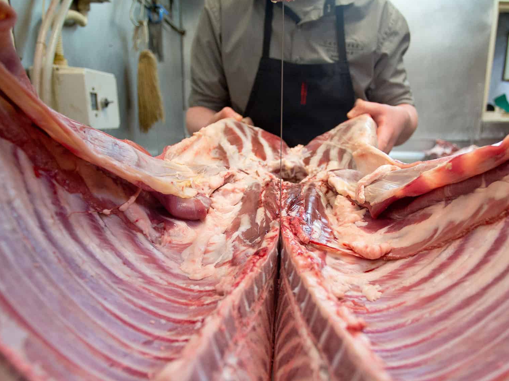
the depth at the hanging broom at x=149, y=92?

approximately 62.1 in

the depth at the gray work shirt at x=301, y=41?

approximately 54.8 in

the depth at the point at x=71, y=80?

approximately 42.4 in

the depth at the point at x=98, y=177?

approximately 24.1 in

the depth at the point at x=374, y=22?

approximately 55.5 in

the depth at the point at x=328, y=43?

approximately 54.8 in

